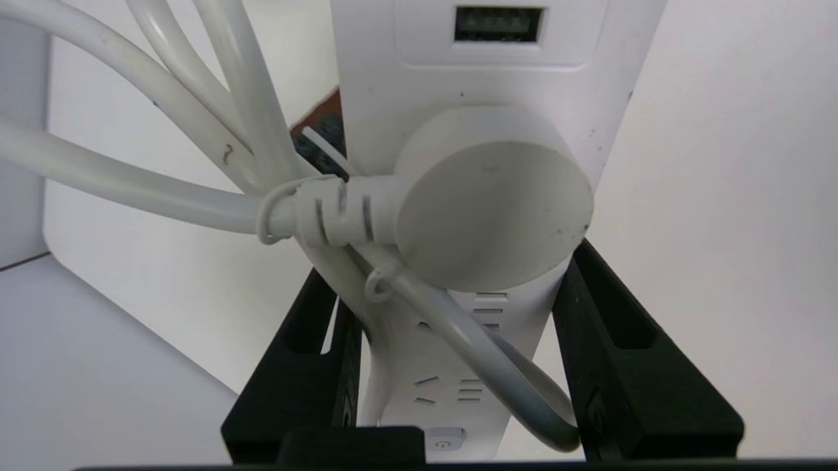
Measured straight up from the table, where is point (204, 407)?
Approx. 0.9 inches.
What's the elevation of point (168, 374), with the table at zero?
Approx. 0.7 inches.
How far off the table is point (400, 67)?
Approx. 6.6 inches.
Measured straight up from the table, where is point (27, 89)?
Approx. 0.6 inches.
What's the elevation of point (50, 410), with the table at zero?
Approx. 3.8 inches.
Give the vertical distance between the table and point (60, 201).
Approx. 0.0 inches.
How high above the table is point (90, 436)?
Approx. 3.7 inches.
